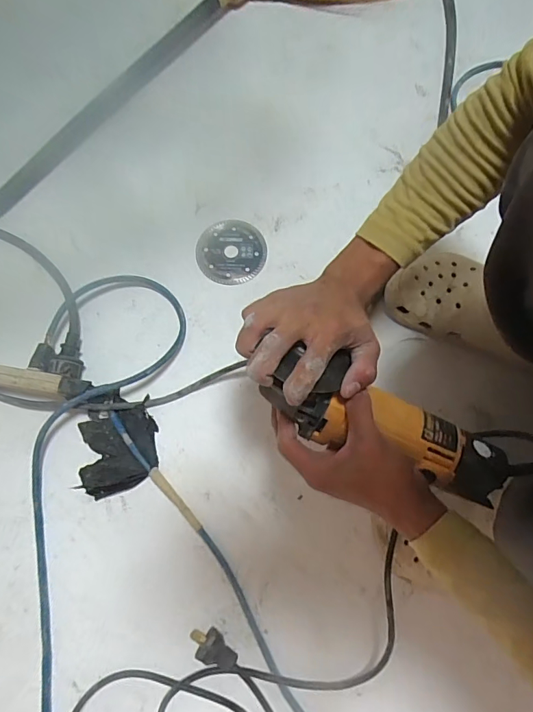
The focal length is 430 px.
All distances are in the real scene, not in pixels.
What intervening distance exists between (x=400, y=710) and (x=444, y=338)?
0.428m

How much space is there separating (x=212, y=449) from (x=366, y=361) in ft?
0.839

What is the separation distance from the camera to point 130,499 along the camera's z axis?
0.520 metres

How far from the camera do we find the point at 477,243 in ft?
2.048

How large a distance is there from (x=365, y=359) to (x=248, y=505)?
257 mm

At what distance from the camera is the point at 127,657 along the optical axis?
0.475 metres

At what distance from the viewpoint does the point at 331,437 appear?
391 mm

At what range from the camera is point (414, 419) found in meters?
0.388

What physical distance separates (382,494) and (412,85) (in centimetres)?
68.5

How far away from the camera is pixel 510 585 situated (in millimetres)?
311

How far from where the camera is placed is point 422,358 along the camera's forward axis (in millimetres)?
556

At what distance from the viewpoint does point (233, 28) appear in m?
0.686

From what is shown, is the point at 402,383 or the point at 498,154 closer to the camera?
the point at 498,154

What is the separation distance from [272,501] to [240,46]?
26.98 inches

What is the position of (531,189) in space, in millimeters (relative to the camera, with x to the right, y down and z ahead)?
(151, -95, 244)

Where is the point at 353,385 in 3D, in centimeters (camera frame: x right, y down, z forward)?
(7.2, 2.5, 35.6)

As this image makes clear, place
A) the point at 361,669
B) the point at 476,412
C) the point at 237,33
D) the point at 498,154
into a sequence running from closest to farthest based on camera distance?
the point at 498,154 → the point at 361,669 → the point at 476,412 → the point at 237,33

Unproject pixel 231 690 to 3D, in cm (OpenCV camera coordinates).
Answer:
(-3.9, 36.7, 47.1)

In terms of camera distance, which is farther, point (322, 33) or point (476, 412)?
point (322, 33)

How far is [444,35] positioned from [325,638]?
92.9cm

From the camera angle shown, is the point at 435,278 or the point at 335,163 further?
the point at 335,163

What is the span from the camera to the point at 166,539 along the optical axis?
509 mm

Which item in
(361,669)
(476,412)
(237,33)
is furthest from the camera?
(237,33)
